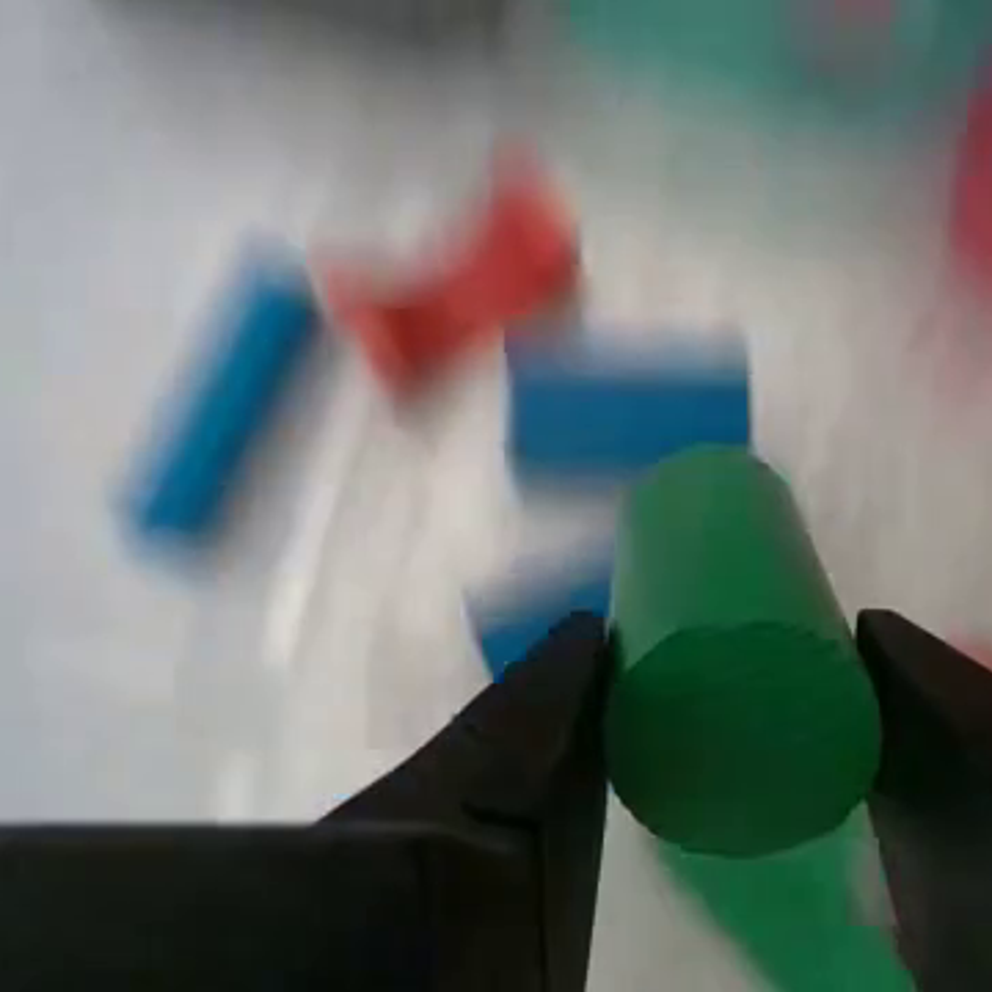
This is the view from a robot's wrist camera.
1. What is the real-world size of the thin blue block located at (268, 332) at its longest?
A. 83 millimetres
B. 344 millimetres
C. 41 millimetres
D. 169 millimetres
A.
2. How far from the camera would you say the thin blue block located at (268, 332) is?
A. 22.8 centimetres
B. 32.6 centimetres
A.
